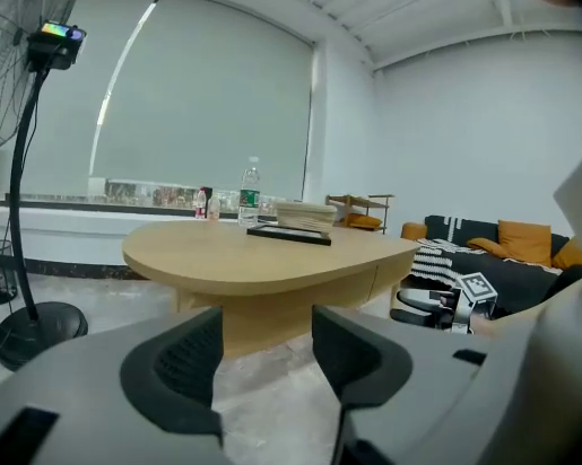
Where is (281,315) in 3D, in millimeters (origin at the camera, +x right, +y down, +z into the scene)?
(-11, 123, 240)

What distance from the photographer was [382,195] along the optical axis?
1.90 m

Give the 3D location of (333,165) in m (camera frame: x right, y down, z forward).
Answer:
(0.454, -0.688, 1.687)

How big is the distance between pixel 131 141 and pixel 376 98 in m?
3.15

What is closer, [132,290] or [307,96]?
[132,290]

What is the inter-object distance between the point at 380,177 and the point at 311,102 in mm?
1370

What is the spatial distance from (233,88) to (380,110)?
7.136ft

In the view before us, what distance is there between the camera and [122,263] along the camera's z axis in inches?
30.77

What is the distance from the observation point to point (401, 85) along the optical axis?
5.900 feet

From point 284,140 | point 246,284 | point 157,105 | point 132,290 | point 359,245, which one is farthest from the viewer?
point 284,140

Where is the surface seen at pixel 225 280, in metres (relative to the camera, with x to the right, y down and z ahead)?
(-0.065, 0.049, 0.161)

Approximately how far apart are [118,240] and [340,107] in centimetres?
237.6

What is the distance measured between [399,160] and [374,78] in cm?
151.0

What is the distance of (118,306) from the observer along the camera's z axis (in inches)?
23.63

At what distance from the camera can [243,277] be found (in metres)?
0.18

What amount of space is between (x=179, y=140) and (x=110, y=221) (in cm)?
75.5

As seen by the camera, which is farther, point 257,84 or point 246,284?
point 257,84

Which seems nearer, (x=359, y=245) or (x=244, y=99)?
(x=359, y=245)

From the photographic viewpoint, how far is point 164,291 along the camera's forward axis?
33.47 inches

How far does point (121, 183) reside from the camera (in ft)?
2.85

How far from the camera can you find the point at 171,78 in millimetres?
832

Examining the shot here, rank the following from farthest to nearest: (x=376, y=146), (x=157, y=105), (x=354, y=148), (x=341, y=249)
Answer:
(x=376, y=146), (x=354, y=148), (x=157, y=105), (x=341, y=249)

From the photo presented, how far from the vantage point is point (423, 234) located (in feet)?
5.27
